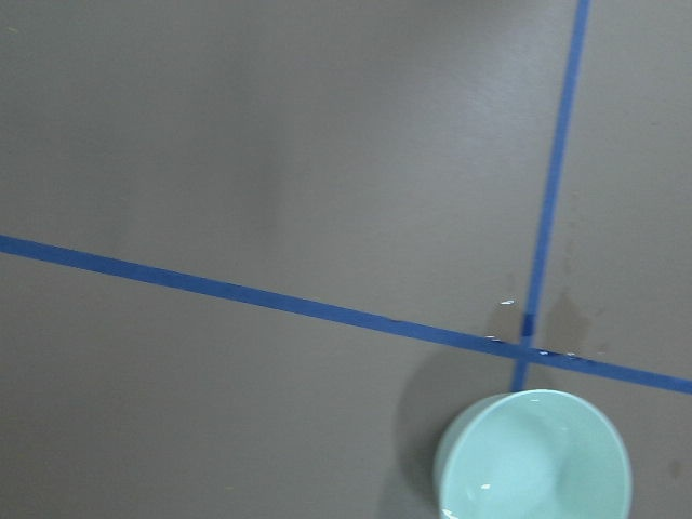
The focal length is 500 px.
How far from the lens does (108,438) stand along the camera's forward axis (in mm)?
273

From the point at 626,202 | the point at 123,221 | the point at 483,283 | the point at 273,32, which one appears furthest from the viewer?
the point at 626,202

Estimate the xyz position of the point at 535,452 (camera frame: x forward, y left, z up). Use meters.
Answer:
(0.307, -0.116, -0.117)

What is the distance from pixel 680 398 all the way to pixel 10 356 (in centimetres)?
42.6

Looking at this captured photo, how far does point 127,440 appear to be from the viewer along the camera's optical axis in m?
0.28

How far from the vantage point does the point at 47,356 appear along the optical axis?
269 mm

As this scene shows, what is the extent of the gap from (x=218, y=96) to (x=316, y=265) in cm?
11.4

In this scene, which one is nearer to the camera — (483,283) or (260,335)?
(260,335)

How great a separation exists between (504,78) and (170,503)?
33.2cm

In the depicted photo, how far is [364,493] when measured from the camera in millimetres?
300

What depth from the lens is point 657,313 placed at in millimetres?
351

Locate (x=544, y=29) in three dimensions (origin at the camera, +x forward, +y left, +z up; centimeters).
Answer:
(34.2, -13.5, 15.8)

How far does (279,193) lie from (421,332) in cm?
12.2

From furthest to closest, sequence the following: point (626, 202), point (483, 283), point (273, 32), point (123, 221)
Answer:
point (626, 202) → point (483, 283) → point (273, 32) → point (123, 221)

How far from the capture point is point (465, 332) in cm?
32.0

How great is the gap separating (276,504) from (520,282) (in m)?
0.20

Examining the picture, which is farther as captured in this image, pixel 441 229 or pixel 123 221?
pixel 441 229

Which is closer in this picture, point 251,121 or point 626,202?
point 251,121

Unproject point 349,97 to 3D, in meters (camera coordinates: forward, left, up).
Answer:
(0.311, -0.002, 0.101)

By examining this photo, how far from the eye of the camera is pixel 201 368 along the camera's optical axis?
0.937ft

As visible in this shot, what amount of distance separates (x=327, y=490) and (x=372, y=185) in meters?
0.18

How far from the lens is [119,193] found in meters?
0.28

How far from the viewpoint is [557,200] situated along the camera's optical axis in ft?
1.11
